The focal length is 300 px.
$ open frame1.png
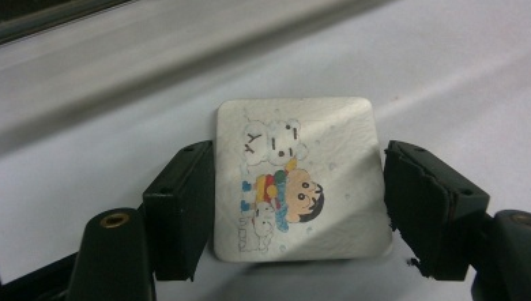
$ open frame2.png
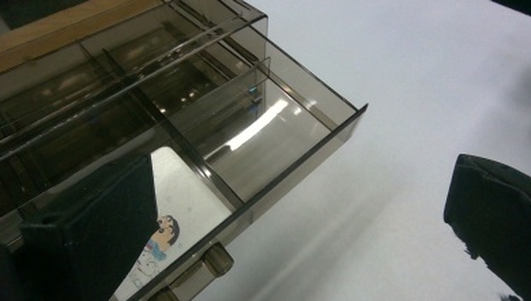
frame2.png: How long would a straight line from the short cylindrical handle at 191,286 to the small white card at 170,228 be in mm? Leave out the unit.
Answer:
30
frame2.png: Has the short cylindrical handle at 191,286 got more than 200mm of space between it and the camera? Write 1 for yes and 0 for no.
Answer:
0
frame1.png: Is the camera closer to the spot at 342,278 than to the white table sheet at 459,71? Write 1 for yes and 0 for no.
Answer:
1
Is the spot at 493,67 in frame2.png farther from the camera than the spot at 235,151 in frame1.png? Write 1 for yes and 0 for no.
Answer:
1
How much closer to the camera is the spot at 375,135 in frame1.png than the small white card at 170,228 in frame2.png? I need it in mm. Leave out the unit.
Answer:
40
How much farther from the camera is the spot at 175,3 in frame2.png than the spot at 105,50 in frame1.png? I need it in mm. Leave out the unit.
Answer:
103
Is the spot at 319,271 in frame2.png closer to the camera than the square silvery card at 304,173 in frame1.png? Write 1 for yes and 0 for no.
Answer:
0
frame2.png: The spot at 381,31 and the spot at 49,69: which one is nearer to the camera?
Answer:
spot at 49,69
